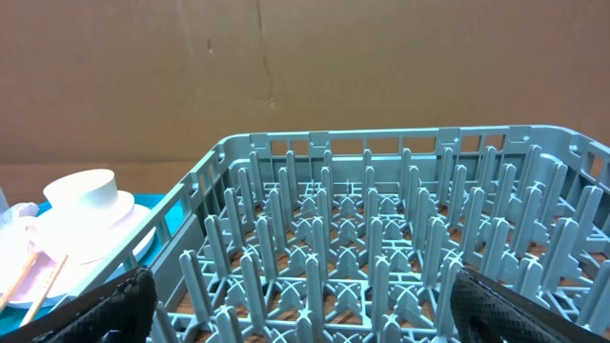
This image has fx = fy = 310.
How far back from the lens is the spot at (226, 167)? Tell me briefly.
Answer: Roughly 46.0 centimetres from the viewpoint.
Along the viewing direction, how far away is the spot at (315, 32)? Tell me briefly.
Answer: Around 52.3 centimetres.
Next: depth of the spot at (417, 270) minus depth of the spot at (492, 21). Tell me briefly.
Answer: Close to -14.6 centimetres.
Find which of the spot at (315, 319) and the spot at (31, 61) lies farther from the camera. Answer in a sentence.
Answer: That's the spot at (31, 61).
